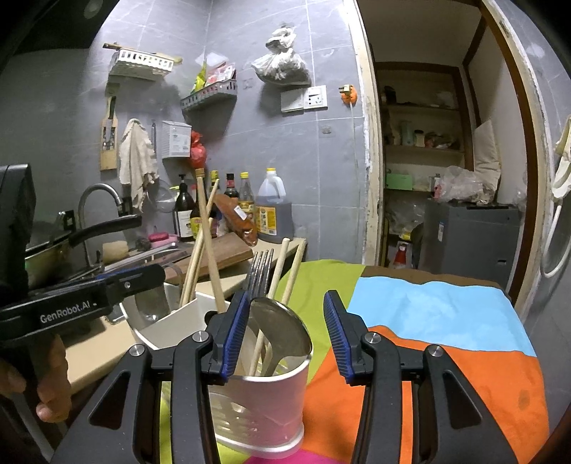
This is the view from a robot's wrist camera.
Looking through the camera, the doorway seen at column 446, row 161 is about 56.6 inches away.
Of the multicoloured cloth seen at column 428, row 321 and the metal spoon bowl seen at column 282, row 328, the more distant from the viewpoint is the multicoloured cloth.
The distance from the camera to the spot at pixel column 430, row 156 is 59.2 inches.
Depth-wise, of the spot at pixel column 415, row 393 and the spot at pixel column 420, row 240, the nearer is the spot at pixel column 415, row 393.
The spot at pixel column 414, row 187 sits 61.6 inches from the camera.
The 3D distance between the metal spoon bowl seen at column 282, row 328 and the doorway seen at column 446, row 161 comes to 81.7 inches.
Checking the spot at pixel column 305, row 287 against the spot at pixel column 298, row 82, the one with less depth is the spot at pixel column 305, row 287.
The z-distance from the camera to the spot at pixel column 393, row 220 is 69.3 inches.
